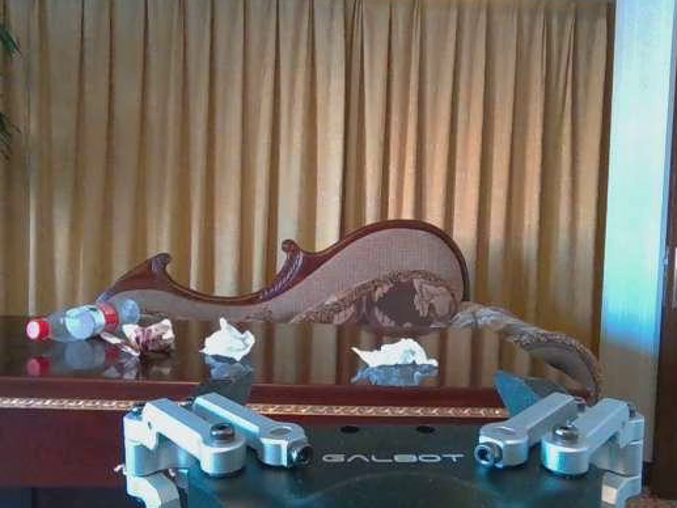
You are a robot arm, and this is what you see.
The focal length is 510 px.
(1) How do pixel (496, 24) and pixel (644, 172) compare, which is closer to the camera?
Options: pixel (496, 24) | pixel (644, 172)
Solution: pixel (644, 172)
(2) Now find how far pixel (202, 283) is from pixel (672, 434).
Options: 129 cm | 230 cm | 730 cm | 410 cm
Solution: 230 cm
(3) distance from camera to pixel (373, 142)?
Options: 969 cm | 525 cm | 284 cm | 1791 cm
Solution: 284 cm
